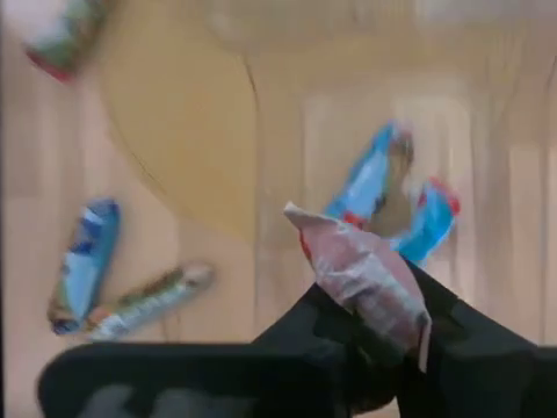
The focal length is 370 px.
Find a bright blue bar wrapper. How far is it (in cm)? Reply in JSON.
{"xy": [87, 256], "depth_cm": 31.7}
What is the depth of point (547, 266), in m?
0.278
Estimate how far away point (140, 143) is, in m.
0.339
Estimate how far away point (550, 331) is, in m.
0.277
